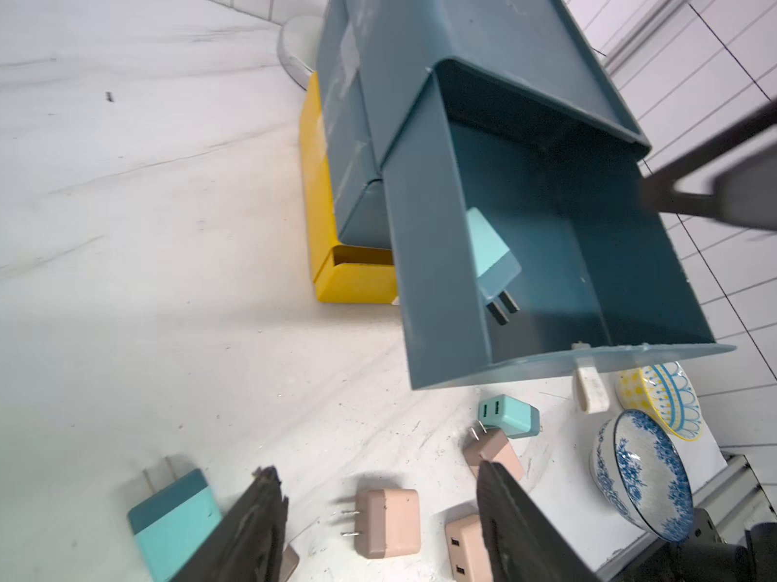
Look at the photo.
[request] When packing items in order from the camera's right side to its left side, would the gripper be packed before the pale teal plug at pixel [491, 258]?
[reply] No.
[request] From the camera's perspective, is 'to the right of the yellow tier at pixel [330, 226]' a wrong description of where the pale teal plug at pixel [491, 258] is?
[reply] No.
